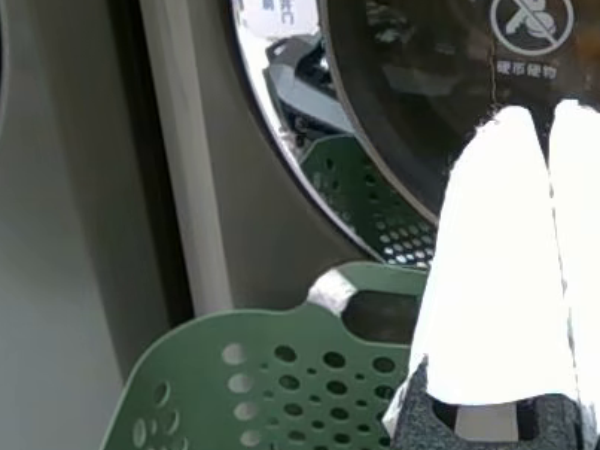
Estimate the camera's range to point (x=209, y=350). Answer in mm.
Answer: 774 millimeters or so.
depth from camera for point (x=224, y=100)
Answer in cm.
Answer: It's about 68.0 centimeters away.
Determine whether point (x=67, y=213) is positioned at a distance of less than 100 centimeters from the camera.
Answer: yes
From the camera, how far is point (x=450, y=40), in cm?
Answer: It's 61.4 centimeters away.
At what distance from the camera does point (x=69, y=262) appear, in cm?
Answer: The camera is 81.2 centimeters from point (x=69, y=262).
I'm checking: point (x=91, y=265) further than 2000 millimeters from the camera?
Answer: no
